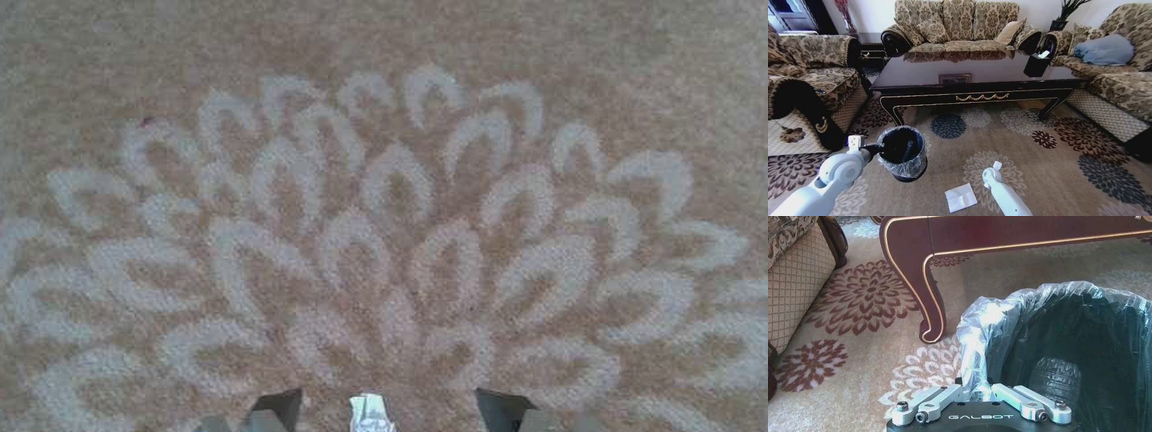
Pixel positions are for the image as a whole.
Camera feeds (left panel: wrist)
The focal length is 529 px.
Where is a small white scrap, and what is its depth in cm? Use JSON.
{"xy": [374, 421], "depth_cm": 22.0}
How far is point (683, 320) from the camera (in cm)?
26.3
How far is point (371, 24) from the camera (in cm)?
36.0
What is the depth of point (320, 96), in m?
0.326
